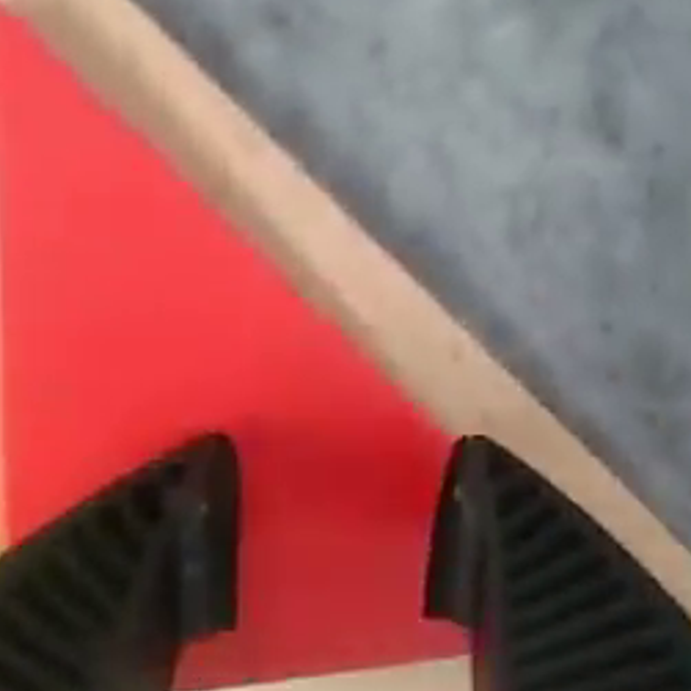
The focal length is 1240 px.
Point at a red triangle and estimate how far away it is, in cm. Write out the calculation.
Position in the image: (150, 328)
Opposite edges: (15, 539), (276, 270)
Size in the image = sqrt((276 - 15)**2 + (539 - 270)**2) = 375 px
True size ~ 3.8 cm
Distance from the camera = focal length * true size / size in the image = 1240 * 3.8 / 375 = 12.6 cm
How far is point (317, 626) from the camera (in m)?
0.133
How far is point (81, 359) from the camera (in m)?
0.125
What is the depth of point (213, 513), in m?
0.117
